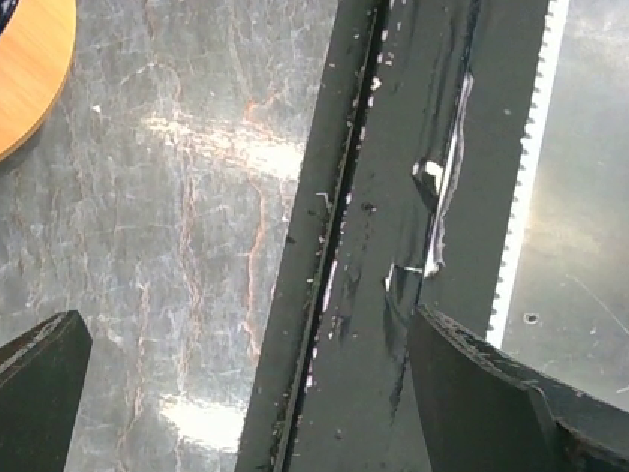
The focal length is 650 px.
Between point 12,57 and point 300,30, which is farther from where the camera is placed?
point 300,30

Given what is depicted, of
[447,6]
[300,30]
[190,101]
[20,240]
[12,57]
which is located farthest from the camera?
[447,6]

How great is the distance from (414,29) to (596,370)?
0.862ft

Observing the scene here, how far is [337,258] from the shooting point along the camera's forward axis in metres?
0.399

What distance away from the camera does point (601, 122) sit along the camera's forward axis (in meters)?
0.469

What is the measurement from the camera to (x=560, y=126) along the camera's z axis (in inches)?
17.99

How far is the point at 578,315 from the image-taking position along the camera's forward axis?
45.7cm

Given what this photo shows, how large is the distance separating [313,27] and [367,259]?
5.75 inches

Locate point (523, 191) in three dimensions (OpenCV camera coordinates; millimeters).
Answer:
(137, -30, 445)

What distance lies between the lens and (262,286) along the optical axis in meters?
0.382

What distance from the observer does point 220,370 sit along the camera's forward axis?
372 millimetres

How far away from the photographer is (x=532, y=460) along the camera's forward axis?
3.43 inches

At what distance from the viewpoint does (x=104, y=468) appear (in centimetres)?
34.7

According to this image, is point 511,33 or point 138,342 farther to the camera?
point 511,33

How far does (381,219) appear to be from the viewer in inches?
16.09

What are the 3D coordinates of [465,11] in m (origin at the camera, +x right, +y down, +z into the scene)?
(0.097, -0.147, 0.434)

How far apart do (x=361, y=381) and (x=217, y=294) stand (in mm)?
105

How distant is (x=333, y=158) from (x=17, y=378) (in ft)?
1.041

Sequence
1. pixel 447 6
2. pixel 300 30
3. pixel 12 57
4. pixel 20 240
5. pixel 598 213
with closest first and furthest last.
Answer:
pixel 12 57
pixel 20 240
pixel 300 30
pixel 447 6
pixel 598 213

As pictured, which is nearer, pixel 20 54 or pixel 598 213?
pixel 20 54

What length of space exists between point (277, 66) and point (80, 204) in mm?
143

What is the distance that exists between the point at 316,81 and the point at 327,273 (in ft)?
0.385

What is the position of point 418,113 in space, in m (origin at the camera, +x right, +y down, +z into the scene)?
(0.065, -0.078, 0.420)
